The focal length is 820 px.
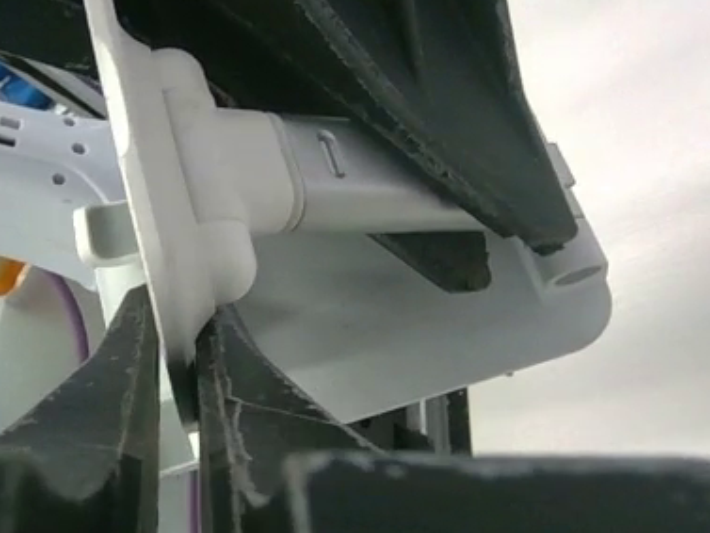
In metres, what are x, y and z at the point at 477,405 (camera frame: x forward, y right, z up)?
(0.378, 0.051, -0.060)

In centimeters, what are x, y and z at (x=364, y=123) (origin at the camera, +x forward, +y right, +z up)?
(14.7, 0.1, 2.6)

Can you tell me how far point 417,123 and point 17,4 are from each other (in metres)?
0.07

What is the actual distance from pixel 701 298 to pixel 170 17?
260 mm

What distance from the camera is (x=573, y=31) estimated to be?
0.45 metres

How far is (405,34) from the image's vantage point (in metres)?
0.15

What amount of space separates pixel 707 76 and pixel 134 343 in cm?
34.2

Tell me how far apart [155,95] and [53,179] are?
0.20 meters

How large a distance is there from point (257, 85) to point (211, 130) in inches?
1.24

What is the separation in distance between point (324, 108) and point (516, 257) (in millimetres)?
49

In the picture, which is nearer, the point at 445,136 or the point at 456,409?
the point at 445,136

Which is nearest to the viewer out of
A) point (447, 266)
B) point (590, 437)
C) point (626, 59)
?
point (447, 266)

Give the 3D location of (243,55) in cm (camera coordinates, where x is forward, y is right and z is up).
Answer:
(15.0, -2.1, 4.0)

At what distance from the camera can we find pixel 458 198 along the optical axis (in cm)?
14.7

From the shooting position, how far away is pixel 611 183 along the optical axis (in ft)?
1.28

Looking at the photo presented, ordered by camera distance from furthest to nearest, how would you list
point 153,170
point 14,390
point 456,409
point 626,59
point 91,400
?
point 14,390
point 626,59
point 456,409
point 153,170
point 91,400

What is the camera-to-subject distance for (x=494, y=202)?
0.15 meters

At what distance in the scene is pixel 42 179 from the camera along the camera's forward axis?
296 millimetres

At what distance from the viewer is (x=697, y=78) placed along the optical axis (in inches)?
15.20

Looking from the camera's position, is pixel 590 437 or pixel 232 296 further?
pixel 590 437

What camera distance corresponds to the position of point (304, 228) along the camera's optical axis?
0.13 meters

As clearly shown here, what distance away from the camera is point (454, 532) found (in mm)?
34

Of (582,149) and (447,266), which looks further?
(582,149)
